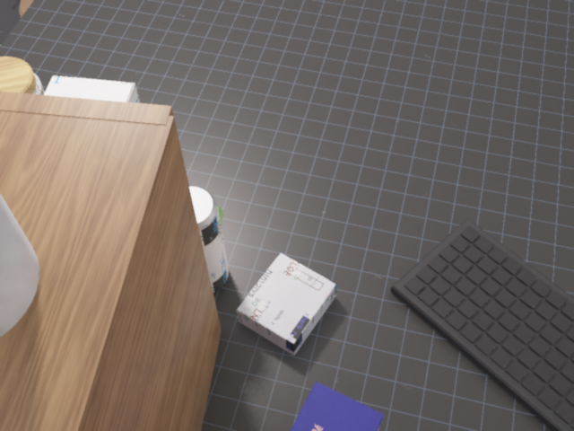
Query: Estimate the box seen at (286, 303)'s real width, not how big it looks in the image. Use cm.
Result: The true width of the box seen at (286, 303) is 7.5 cm.
